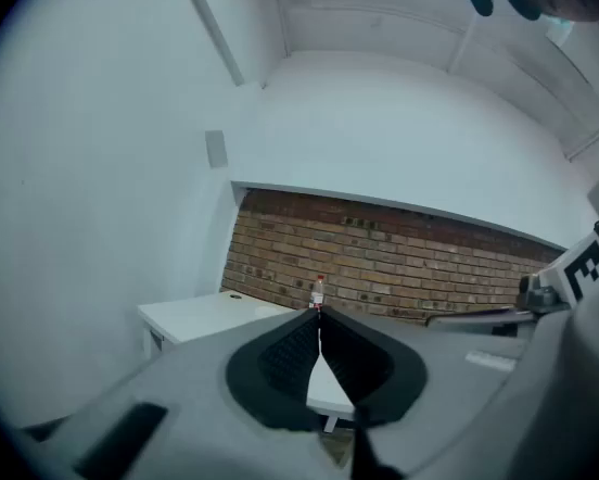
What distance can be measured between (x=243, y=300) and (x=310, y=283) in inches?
15.09

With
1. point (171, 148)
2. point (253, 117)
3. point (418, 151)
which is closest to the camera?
point (171, 148)

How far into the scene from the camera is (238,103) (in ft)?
3.04

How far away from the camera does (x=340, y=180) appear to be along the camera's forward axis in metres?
0.81

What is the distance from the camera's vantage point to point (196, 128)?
0.73m

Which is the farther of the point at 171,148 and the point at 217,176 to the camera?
the point at 217,176

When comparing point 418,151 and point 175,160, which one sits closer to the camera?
point 175,160

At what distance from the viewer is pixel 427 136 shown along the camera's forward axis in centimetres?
73.2

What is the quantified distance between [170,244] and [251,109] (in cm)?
108.6

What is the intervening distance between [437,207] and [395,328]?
0.93m

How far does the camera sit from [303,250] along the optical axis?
94.0cm

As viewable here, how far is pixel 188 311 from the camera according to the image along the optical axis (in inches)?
21.74

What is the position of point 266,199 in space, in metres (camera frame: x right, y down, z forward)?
(-0.218, -0.264, 1.043)

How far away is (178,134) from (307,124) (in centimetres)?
74.3

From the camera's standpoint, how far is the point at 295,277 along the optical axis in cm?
92.3

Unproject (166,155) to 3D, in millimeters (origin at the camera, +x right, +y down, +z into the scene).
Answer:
(-649, -393, 623)

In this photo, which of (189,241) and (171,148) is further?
(189,241)

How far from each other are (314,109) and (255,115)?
430 mm

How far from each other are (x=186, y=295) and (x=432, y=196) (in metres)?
1.45

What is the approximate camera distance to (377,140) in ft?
2.60

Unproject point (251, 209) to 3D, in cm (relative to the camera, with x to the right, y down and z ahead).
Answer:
(-32.0, -20.2, 105.4)

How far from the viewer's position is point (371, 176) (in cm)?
77.4

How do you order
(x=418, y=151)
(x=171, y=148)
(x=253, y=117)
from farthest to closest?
(x=253, y=117) > (x=418, y=151) > (x=171, y=148)
